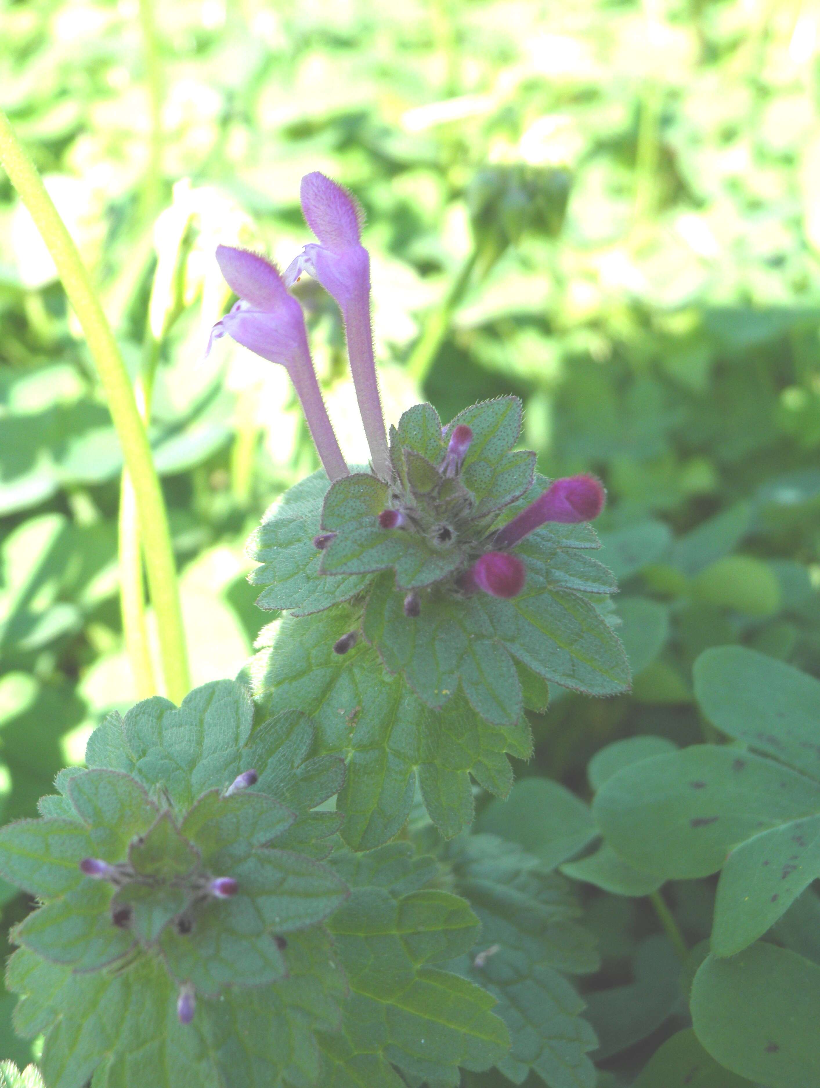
What depth does the camera see the green scalloped leaf seen at (387, 733) at, in mm? Answer in JSON. -> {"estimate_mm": 70}
Tell me how far into the scene the dark purple bud seen at (556, 507) sits, measured from the camera. Answer in mm. Answer in JSON. -> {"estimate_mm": 67}
What's the hairy flower tube seen at (345, 289)'s width, in mm? Answer in JSON. -> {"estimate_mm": 4}
Length of the hairy flower tube seen at (345, 289) (longest side), in mm? Answer in JSON. -> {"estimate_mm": 16}
